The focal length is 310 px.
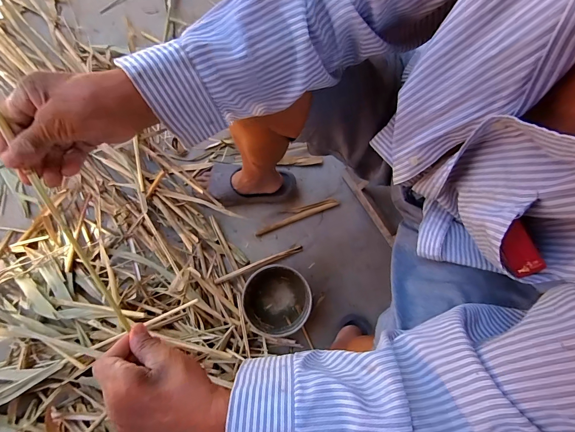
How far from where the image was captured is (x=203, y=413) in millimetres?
265

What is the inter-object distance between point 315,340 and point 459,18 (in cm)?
69.9

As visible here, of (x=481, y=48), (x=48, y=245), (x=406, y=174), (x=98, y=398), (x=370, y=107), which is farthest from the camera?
(x=48, y=245)

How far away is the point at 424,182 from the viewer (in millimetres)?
369

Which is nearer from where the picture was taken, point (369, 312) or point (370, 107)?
point (370, 107)

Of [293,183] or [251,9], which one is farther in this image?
[293,183]

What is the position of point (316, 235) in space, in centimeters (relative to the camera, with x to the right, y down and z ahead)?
(7.7, 5.3, 83.4)

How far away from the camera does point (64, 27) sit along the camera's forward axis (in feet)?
3.25

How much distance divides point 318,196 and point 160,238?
1.380ft

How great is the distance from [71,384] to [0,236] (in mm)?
423

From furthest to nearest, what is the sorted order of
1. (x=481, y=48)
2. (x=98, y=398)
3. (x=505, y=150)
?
(x=98, y=398) > (x=505, y=150) > (x=481, y=48)

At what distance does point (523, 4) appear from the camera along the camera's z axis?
0.639ft

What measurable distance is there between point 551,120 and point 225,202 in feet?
2.24

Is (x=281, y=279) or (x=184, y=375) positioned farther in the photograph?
(x=281, y=279)

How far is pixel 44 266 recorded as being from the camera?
2.401ft

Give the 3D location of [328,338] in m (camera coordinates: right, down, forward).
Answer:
(0.100, 0.302, 0.761)

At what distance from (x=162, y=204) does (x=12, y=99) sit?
51.7cm

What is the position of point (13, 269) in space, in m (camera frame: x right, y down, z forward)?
(-0.657, 0.128, 0.740)

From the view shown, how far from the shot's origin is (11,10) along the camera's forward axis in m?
1.01

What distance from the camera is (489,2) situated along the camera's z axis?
8.07 inches

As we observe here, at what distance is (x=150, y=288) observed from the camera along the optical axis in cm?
72.5

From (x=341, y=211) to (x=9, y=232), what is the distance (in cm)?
85.8

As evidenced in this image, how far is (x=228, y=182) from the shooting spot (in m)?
0.79
